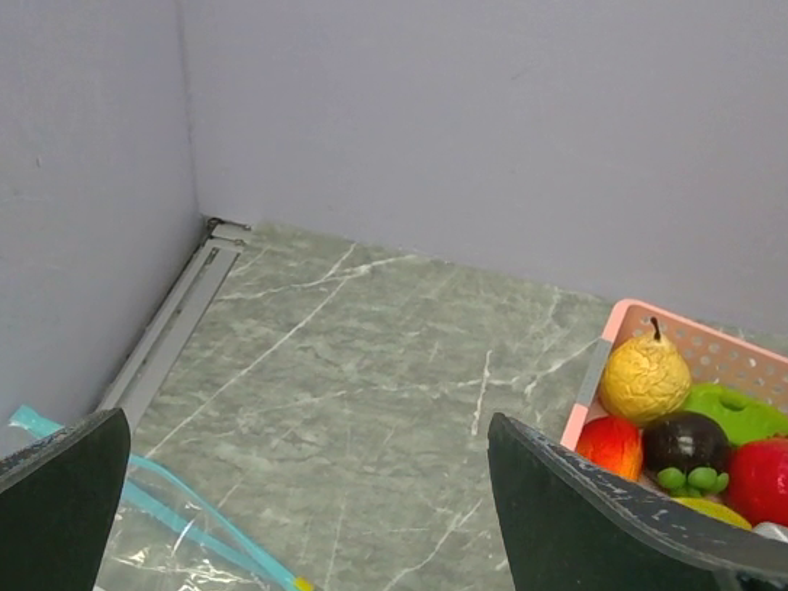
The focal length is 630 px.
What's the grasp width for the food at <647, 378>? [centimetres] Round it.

Roughly 7 centimetres.

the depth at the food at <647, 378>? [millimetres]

Roughly 511 millimetres.

